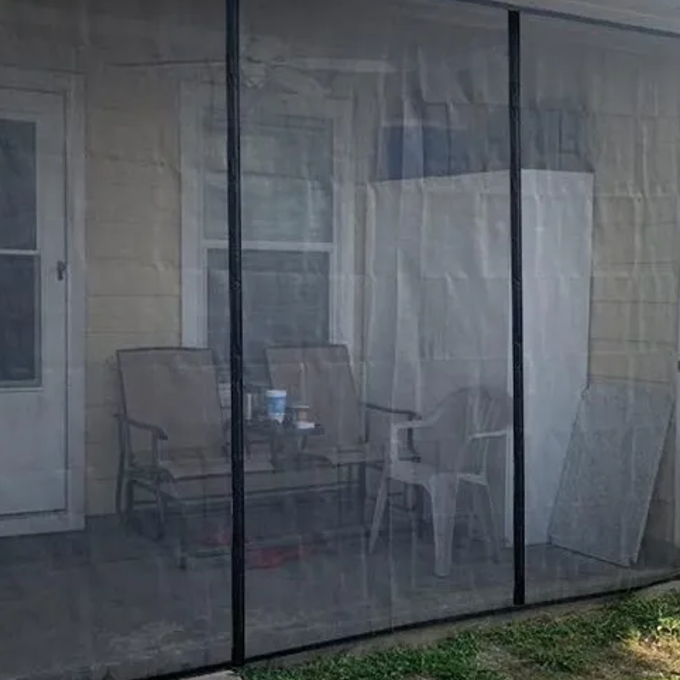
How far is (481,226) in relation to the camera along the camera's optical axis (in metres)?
3.85

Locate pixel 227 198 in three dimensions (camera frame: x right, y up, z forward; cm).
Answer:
(-35, 44, 323)

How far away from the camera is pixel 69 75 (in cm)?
309

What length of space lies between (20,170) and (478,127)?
1664 millimetres

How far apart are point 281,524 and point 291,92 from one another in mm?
1430

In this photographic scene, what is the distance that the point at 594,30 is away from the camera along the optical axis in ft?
13.2

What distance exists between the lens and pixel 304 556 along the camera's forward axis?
142 inches

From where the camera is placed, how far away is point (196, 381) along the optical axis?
11.0ft

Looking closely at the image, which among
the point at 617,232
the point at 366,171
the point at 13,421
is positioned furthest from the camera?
the point at 617,232

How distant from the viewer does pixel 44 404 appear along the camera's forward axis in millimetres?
3100

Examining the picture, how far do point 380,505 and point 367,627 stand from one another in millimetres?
418

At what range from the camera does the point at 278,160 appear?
3376 mm

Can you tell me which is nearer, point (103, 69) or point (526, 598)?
point (103, 69)

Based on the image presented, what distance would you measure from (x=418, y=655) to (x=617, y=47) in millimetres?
2452

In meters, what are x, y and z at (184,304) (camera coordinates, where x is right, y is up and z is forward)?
(-0.49, 0.11, 3.26)

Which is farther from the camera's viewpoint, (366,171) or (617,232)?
(617,232)

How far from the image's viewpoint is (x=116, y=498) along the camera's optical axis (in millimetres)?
3296

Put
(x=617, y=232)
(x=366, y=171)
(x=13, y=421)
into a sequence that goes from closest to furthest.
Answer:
(x=13, y=421)
(x=366, y=171)
(x=617, y=232)

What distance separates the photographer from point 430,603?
150 inches

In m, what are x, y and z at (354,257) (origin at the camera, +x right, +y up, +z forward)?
(0.05, 0.29, 3.59)

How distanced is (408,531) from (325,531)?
0.35 m

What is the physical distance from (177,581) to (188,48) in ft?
5.51

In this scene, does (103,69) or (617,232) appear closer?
(103,69)
